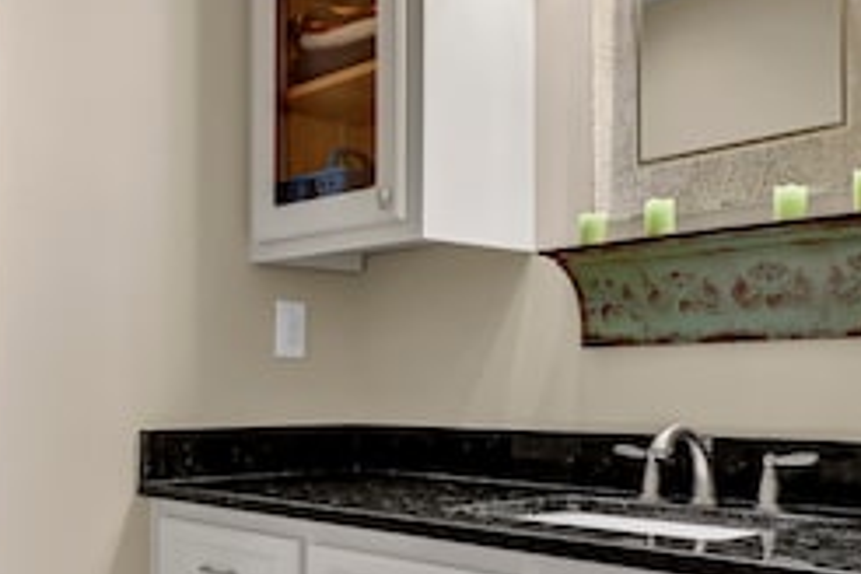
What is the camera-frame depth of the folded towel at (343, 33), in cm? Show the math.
Opposite edges: (299, 45), (379, 26)
Real size across the view ≈ 16.2 cm
Size in the image = √((379 − 299)² + (45 − 26)²) = 82 px
Focal length ≈ 1090 px
Distance from the camera = focal length × real size / size in the image = 1090 × 16.2 / 82 = 215.3 cm
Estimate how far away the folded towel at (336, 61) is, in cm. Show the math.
Opposite edges: (290, 62), (374, 56)
Real size across the view ≈ 16.8 cm
Size in the image = √((374 − 290)² + (62 − 56)²) = 84 px
Distance from the camera = focal length × real size / size in the image = 1090 × 16.8 / 84 = 218.0 cm
